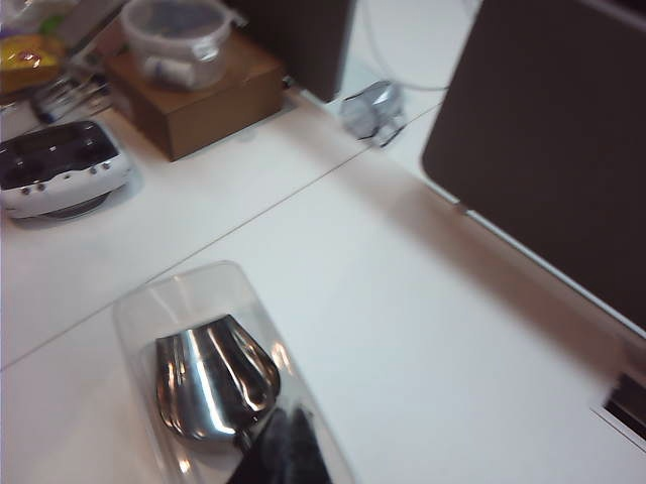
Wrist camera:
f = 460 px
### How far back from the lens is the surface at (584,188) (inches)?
The camera is 21.8 inches from the surface at (584,188).

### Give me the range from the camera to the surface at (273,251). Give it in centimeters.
64.4 centimeters from the camera.

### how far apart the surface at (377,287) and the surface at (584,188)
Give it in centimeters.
Looks like 28.3 centimeters.

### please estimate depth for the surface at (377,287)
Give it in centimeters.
Looks like 62.9 centimeters.

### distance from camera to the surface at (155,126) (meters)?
Somewhere near 0.697 meters.

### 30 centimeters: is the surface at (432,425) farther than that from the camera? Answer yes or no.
Yes

